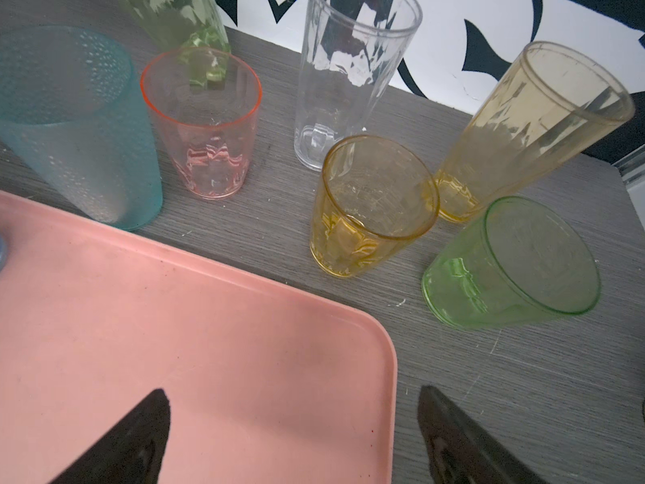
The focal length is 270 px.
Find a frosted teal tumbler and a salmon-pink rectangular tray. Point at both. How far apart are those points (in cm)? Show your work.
Frosted teal tumbler: at (47, 83), depth ≈ 17.3 cm
Salmon-pink rectangular tray: at (106, 316), depth ≈ 19.9 cm
Difference across the image ≈ 14.8 cm
Depth difference = 19.9 - 17.3 = 2.6 cm
Distance = √(difference across the image² + depth difference²) = √(14.8² + 2.6²) = 15.0 cm
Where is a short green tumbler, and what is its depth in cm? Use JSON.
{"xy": [493, 264], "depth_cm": 17.2}
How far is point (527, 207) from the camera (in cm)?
20.1
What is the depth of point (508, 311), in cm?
18.2
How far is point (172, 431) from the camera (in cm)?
17.7
